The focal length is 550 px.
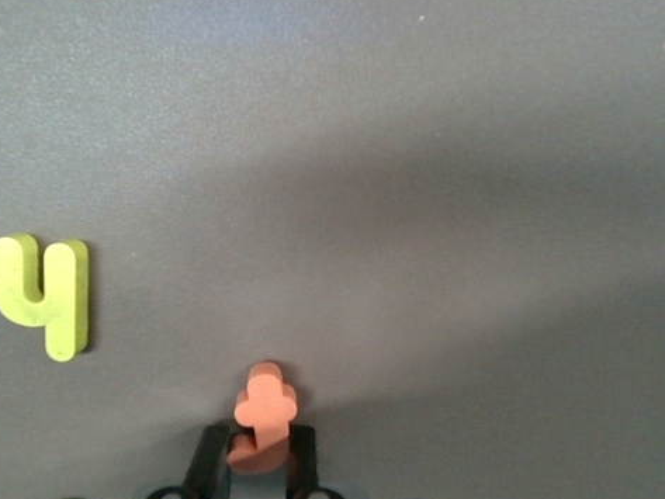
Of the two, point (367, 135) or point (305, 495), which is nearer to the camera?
point (305, 495)

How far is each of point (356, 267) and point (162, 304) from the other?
0.055 meters

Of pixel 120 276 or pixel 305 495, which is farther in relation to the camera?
pixel 120 276

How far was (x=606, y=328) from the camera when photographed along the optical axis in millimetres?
148

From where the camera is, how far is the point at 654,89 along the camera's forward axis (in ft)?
0.447

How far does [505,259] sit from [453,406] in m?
0.044

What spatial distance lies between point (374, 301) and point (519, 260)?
1.54 inches

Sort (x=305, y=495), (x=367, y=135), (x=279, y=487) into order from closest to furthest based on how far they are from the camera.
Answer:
(x=305, y=495)
(x=367, y=135)
(x=279, y=487)

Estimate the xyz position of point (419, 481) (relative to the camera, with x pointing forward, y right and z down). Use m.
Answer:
(0.158, 0.025, 0.068)

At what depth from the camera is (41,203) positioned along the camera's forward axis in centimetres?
14.3

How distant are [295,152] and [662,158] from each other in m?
0.091

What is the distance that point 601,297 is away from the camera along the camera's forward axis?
147mm

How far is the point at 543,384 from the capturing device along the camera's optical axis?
5.97 inches

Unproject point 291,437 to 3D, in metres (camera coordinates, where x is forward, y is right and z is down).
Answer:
(0.148, -0.011, 0.052)

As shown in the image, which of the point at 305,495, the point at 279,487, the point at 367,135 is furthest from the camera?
the point at 279,487

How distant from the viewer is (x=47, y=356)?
152 mm

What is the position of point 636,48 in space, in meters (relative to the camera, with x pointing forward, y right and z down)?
(0.134, 0.072, -0.048)

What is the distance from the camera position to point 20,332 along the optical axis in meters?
0.150

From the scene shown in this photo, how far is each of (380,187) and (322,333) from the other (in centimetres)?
4.3

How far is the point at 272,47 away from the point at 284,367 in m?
0.085

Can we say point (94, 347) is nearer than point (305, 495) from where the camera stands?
No

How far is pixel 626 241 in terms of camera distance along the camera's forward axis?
0.144 m

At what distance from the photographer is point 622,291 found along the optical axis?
0.146 meters
